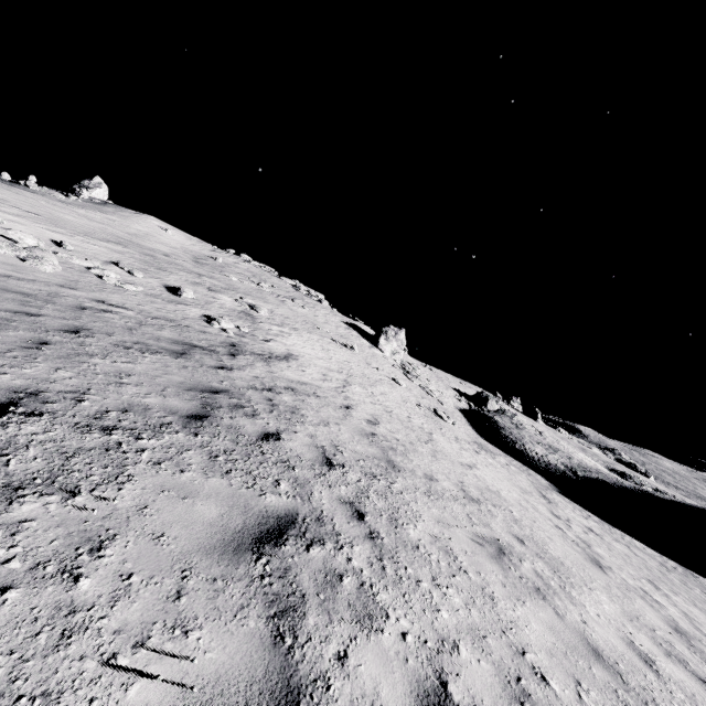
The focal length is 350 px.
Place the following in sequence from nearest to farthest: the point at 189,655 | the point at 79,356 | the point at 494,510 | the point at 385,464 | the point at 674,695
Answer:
the point at 189,655
the point at 674,695
the point at 79,356
the point at 385,464
the point at 494,510

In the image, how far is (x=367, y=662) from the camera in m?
2.57

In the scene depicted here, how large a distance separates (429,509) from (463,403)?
32.1 metres

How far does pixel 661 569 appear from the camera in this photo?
42.5ft

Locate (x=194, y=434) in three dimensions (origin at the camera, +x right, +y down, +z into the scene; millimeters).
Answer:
(-2177, 1115, 4855)

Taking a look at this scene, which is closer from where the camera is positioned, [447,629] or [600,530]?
[447,629]

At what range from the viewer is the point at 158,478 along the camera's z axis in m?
3.60

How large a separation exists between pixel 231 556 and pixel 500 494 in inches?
359

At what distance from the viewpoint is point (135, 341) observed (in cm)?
834

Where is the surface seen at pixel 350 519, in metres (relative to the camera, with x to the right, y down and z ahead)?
(-0.03, 2.07, 4.39)

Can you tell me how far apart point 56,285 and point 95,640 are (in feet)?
37.8

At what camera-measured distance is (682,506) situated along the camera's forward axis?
69.7 ft

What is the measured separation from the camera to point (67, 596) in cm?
214

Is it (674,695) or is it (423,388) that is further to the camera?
(423,388)

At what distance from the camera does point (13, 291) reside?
8.33m

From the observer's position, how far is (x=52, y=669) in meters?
1.78

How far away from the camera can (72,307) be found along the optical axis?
29.9 feet

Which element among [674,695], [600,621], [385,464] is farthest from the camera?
[385,464]

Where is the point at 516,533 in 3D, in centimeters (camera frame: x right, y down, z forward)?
(332, 365, 714)

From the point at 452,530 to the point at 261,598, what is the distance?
12.6 ft

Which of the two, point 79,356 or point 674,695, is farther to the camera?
point 79,356

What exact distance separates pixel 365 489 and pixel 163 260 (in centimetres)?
2203

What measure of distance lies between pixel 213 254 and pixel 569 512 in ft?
124
